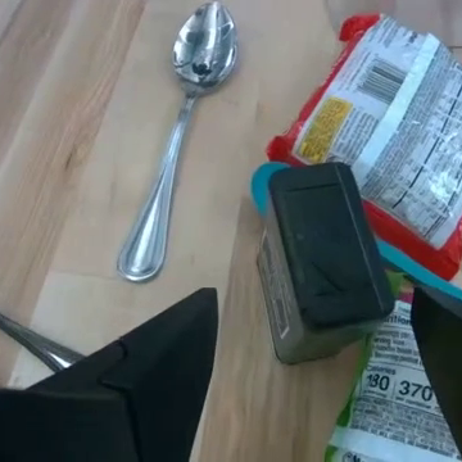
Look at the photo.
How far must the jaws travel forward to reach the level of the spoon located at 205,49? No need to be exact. roughly 18 centimeters
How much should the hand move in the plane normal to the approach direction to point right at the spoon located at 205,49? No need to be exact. left by 6 centimeters and up by 8 centimeters
